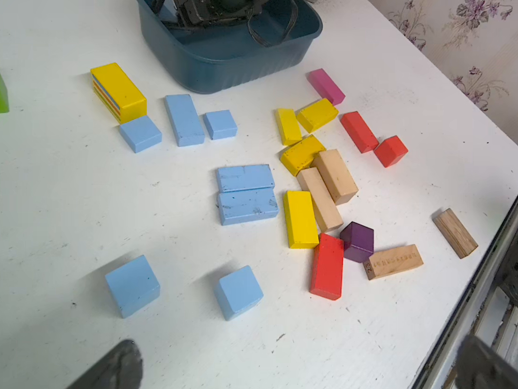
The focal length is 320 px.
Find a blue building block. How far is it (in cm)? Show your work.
Location: (238, 290)
Edges: (218, 302), (257, 283)
Apparent size = √((257 - 218)² + (302 - 283)²) = 43 px
Physical size ≈ 3.6 cm
Depth = focal length · physical size / apparent size = 320 · 3.6 / 43 = 26.8 cm
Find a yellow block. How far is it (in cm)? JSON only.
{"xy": [121, 97], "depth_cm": 33.0}
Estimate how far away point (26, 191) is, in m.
0.278
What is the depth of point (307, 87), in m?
0.498
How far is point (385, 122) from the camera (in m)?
0.527
